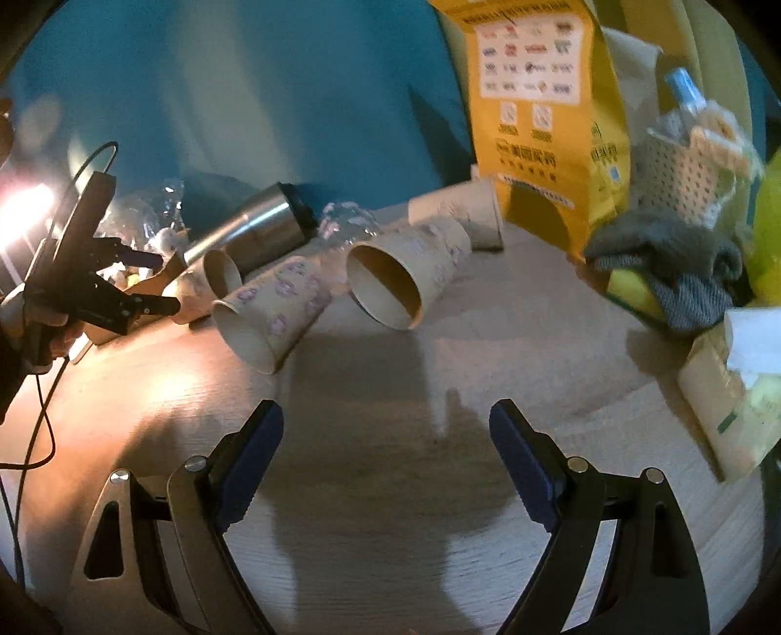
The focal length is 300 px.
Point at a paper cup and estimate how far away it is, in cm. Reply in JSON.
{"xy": [402, 289], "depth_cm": 23.9}
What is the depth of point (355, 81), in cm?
28.7
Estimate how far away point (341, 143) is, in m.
0.343
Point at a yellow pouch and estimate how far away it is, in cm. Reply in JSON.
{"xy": [546, 109], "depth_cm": 17.0}
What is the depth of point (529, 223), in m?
0.270
